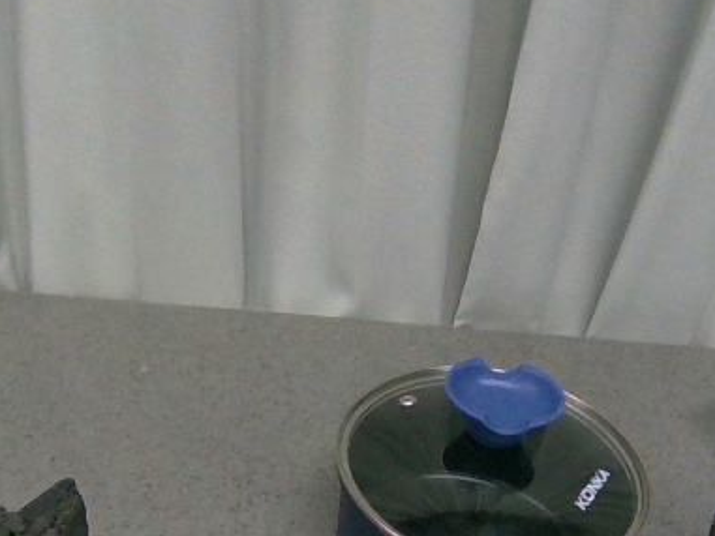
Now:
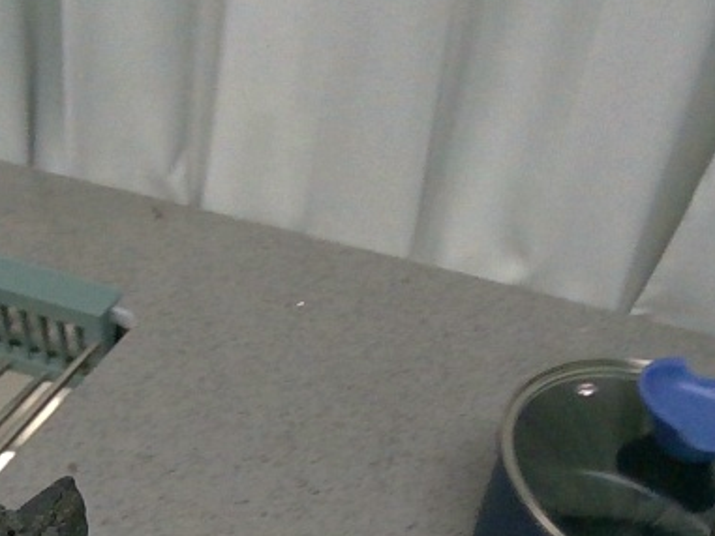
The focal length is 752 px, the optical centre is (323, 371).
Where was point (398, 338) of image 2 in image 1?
[242, 385]
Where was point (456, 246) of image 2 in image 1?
[287, 290]
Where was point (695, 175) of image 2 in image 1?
[480, 194]
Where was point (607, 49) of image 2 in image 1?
[380, 96]
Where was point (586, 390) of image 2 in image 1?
[407, 402]
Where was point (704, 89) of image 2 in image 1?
[471, 119]
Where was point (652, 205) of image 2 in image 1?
[449, 226]
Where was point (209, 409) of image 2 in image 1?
hidden
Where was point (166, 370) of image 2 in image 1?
[14, 457]
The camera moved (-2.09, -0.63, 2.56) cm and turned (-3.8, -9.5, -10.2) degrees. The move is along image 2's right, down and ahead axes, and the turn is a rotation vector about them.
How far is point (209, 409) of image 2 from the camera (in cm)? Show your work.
In image 1: hidden, so can't triangulate
Depth ≈ 50.3 cm
